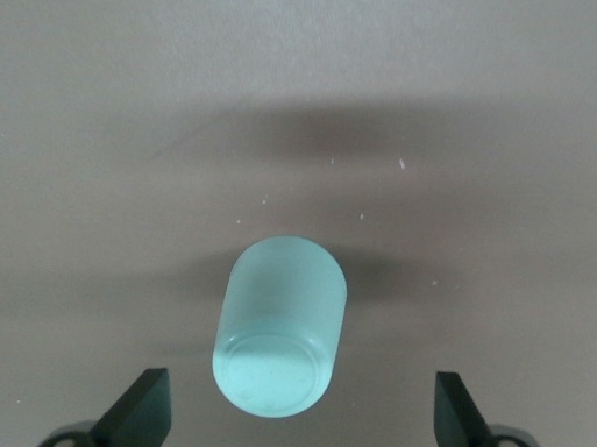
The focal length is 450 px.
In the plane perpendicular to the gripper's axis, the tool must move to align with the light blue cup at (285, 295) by 1.4 centimeters to the left and 1.5 centimeters up.
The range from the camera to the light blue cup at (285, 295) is 22.2 centimeters.
